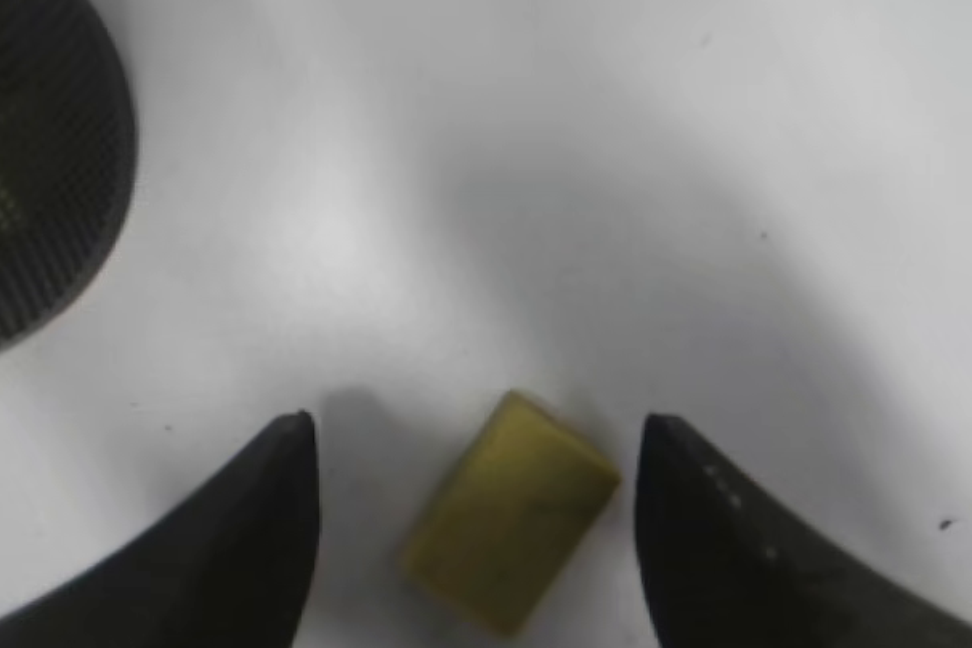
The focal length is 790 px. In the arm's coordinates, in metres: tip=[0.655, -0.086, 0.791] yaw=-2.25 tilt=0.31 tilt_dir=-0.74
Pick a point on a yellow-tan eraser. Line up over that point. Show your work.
Yellow-tan eraser: pixel (510, 514)
Where the gripper would land: (475, 469)
Gap right in the image ≈ 0.006 m
Gap up in the image ≈ -0.008 m
Image right, in the arm's axes = (cos(yaw), sin(yaw)) = (cos(-2.25), sin(-2.25)) = (-0.628, -0.778)
Image up, in the arm's axes = (-sin(yaw), cos(yaw)) = (0.778, -0.628)
Move = gap right × image right + gap up × image up = 0.006 × (-0.628, -0.778) + (-0.008) × (0.778, -0.628) = (-0.010, 0.000) m
Target = tip + move = (0.655, -0.086) + (-0.010, 0.000) = (0.645, -0.086) m
Length of the move = √((-0.010)² + 0.000²) = 0.010 m
Lined up before moving (within 0.02 m)? 0.010 < 0.02, so yes
